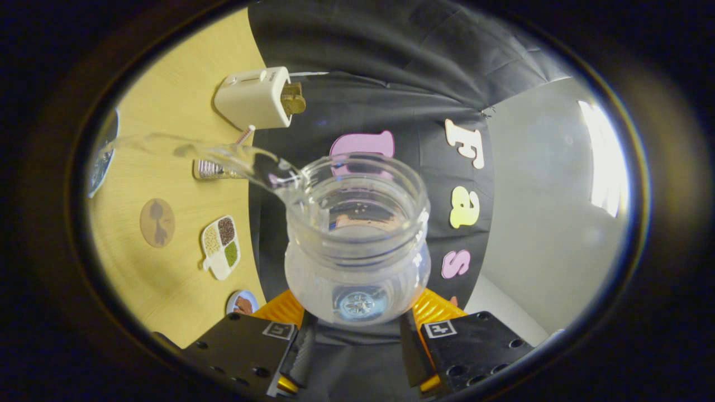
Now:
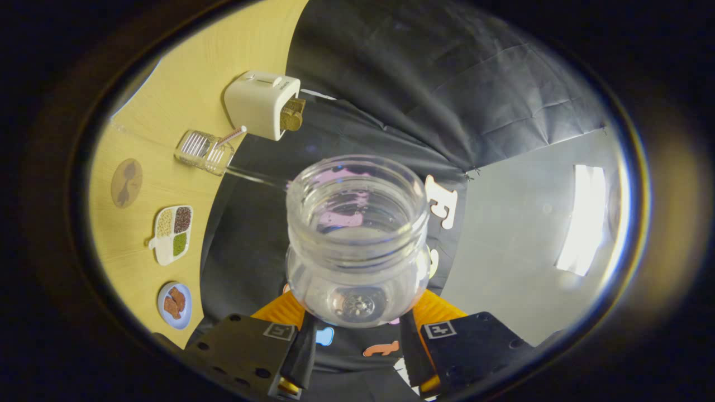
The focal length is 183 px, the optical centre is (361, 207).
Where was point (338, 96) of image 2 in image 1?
[330, 69]
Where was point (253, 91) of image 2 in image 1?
[242, 92]
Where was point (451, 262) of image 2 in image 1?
[491, 203]
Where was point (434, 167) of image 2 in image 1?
[449, 111]
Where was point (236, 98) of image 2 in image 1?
[229, 104]
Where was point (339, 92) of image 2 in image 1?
[329, 65]
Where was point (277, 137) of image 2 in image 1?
[287, 123]
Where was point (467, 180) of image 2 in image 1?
[485, 118]
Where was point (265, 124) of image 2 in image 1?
[269, 116]
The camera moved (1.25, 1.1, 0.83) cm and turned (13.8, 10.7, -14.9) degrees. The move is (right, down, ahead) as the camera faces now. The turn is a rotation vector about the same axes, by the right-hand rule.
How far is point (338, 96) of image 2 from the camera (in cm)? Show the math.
Match in image 1: (330, 69)
Lens distortion: too large to triangulate
Depth by eye ≈ 82.7 cm
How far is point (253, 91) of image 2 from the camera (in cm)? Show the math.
Match in image 1: (242, 92)
Lens distortion: too large to triangulate
Depth by eye ≈ 27.0 cm
